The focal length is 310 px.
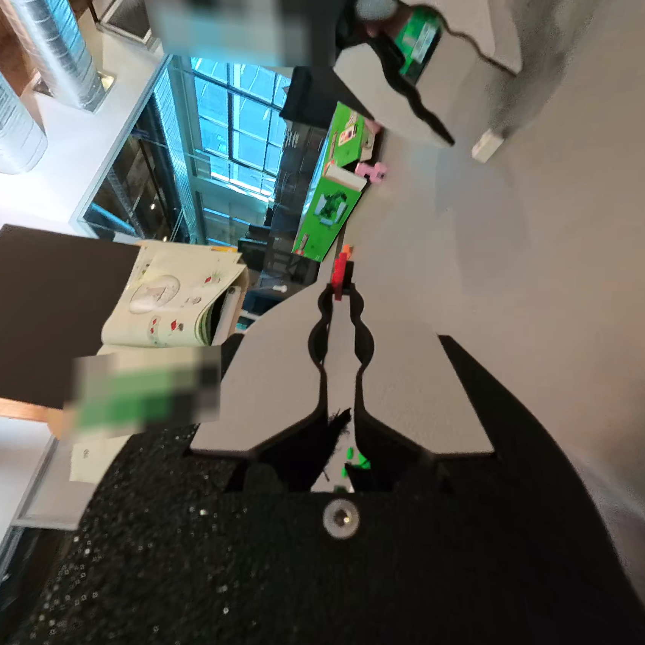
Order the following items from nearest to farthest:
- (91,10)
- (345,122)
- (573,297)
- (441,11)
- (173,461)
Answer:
1. (173,461)
2. (573,297)
3. (441,11)
4. (345,122)
5. (91,10)

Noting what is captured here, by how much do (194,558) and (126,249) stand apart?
0.630m

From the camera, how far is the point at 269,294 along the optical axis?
417.2cm

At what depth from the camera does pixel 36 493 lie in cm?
308.2

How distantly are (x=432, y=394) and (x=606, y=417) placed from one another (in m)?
0.072

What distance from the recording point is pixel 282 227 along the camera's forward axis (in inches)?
168.96

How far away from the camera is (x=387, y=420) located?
70 mm

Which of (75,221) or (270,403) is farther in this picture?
(75,221)

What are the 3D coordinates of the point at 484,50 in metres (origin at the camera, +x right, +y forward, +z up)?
(0.085, 0.148, 0.143)

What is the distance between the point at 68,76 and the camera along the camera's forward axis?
8.041 ft

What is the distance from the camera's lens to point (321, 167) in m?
0.503

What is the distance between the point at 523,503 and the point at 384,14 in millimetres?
259

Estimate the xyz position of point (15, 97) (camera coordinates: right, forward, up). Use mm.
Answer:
(-2130, 2161, 1574)

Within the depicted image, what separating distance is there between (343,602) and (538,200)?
0.177 meters

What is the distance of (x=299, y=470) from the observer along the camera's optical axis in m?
0.077

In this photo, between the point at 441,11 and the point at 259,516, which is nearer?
the point at 259,516

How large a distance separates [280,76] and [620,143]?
5110mm

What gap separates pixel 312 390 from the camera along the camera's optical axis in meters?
0.078

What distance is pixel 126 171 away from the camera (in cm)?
418.0

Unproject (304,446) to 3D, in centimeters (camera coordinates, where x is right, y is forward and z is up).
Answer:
(-0.4, 7.3, -2.8)

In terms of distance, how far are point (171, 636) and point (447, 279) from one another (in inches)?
8.22

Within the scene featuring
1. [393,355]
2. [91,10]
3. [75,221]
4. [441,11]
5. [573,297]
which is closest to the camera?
[393,355]

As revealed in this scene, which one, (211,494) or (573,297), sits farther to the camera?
(573,297)
